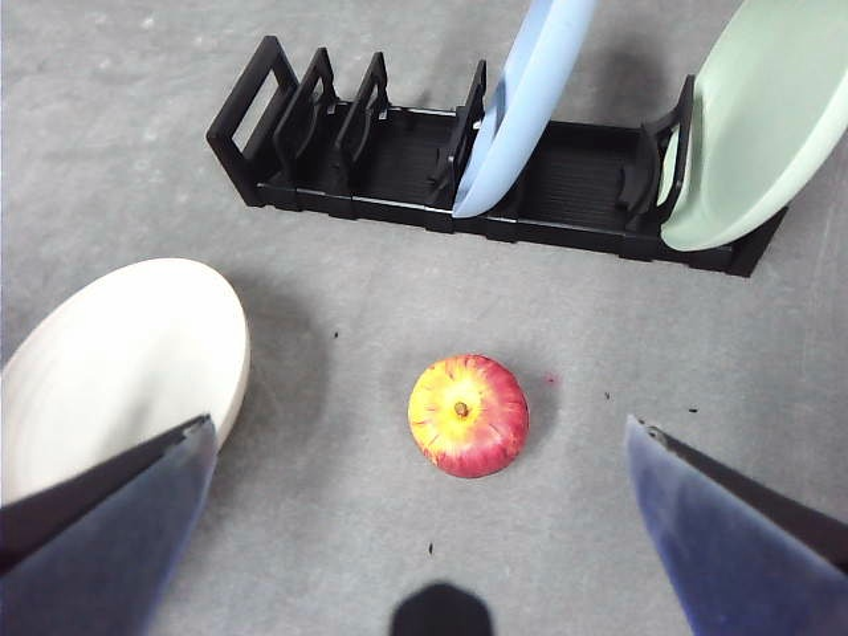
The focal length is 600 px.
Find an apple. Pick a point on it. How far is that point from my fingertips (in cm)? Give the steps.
Where the fingertips would meet: pixel (434, 431), depth ≈ 13.4 cm
Apple: pixel (469, 418), depth ≈ 33.8 cm
Forward = object depth - fingertip depth = 33.8 - 13.4 = 20.4 cm
Right of the fingertips ≈ 2.0 cm
Down from the fingertips ≈ 3.2 cm
Total distance = sqrt(forward^2 + right^2 + down^2) = sqrt(20.4^2 + 2.0^2 + 3.2^2) = 20.7 cm
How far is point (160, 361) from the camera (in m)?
0.445
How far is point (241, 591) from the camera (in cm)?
36.2
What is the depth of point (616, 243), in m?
0.436
